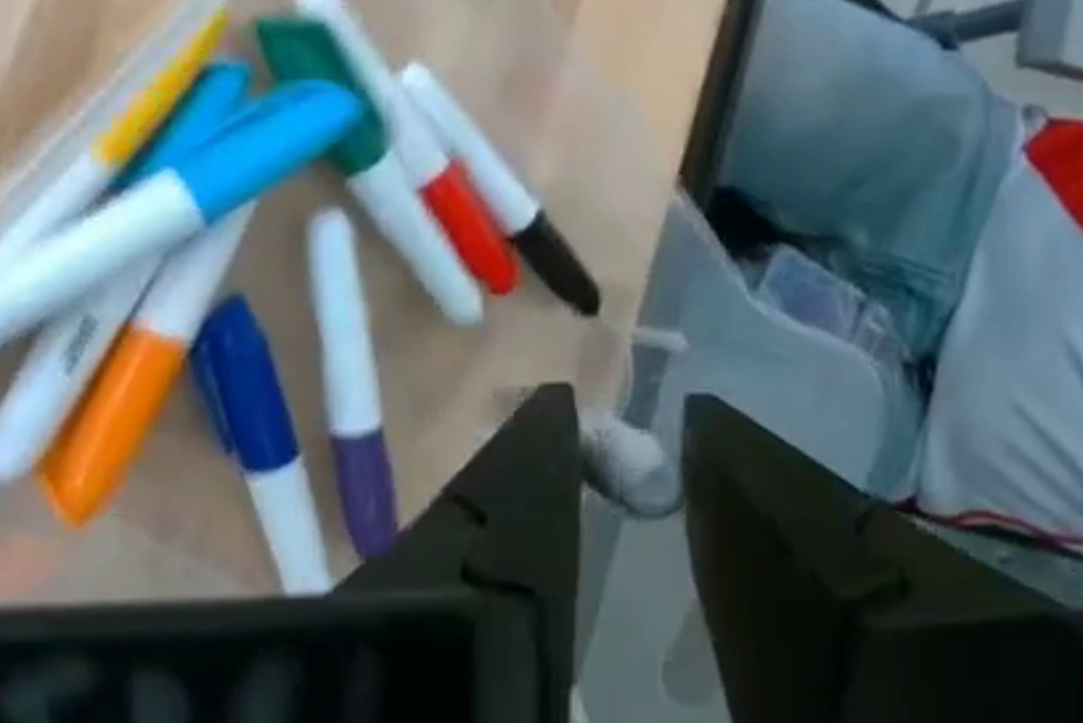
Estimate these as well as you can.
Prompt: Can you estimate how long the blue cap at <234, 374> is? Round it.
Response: 4 cm.

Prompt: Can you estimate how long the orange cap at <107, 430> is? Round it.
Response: 4 cm.

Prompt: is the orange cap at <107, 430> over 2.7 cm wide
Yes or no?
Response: no

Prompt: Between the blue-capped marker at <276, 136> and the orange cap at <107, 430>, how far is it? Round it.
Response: About 6 cm apart.

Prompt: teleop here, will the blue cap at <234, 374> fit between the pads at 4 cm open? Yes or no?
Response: yes

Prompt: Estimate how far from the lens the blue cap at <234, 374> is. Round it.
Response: The depth is 17 cm.

